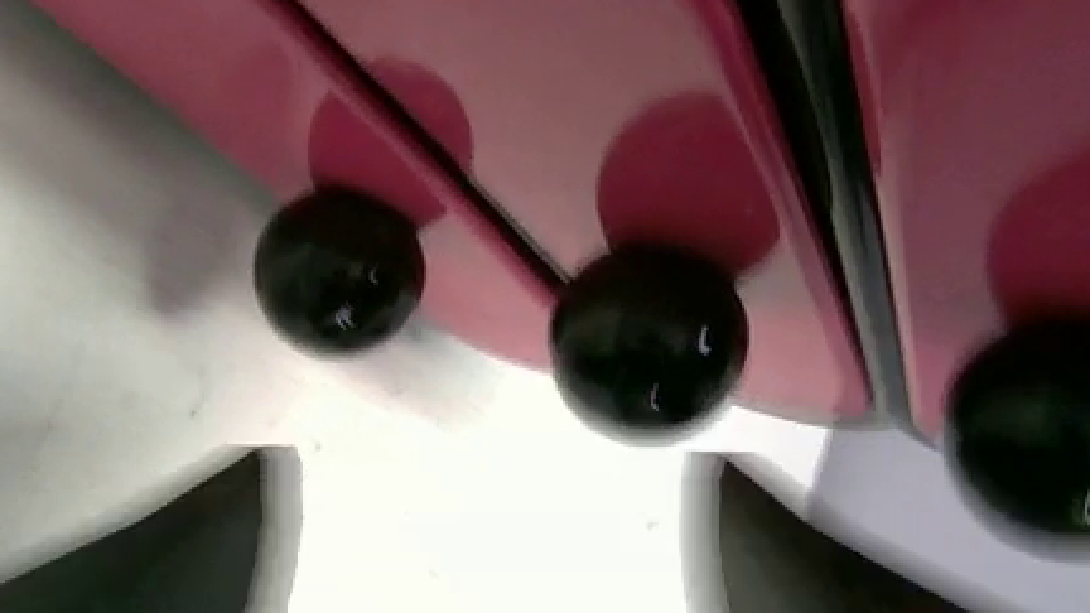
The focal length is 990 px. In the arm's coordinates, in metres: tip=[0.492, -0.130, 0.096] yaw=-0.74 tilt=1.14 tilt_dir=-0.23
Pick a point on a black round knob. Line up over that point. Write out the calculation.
Black round knob: pixel (341, 268)
Spot straight below the gripper: (114, 367)
Offset right in the picture ≈ 0.014 m
Offset up in the picture ≈ 0.023 m
Picture right, in the arm's axes = (cos(yaw), sin(yaw)) = (cos(-0.74), sin(-0.74)) = (0.738, -0.674)
Picture up, in the arm's axes = (-sin(yaw), cos(yaw)) = (0.674, 0.738)
Move = offset right × picture right + offset up × picture up = 0.014 × (0.738, -0.674) + 0.023 × (0.674, 0.738) = (0.026, 0.008) m
Goal = tip + move = (0.492, -0.130) + (0.026, 0.008) = (0.518, -0.122) m
Distance to move = √(0.026² + 0.008²) = 0.027 m
Lined up to begin with (within 0.02 m)? 0.027 ≥ 0.02, so no
